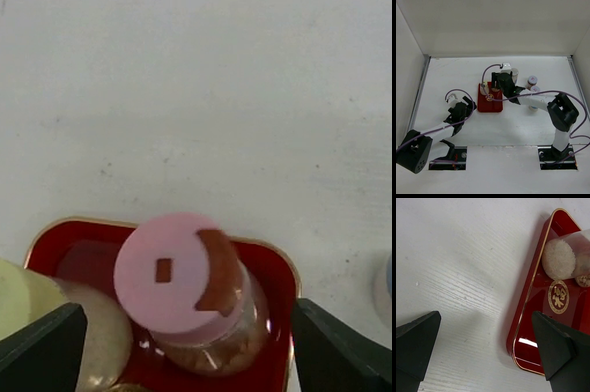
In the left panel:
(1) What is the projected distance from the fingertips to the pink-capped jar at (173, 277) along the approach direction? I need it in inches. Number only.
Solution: 0.8
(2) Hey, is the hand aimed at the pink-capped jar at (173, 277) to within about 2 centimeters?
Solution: Yes.
